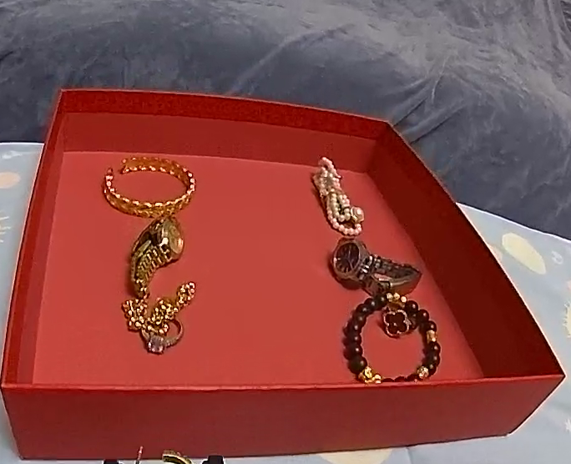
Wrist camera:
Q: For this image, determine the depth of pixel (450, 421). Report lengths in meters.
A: 0.211 meters
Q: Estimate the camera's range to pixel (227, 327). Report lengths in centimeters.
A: 24.8 centimeters
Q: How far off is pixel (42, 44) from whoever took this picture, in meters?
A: 0.661 meters
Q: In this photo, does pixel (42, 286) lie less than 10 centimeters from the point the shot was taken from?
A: no
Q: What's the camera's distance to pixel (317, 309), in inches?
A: 10.9 inches
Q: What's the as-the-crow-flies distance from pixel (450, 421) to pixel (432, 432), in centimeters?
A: 1.1 centimeters
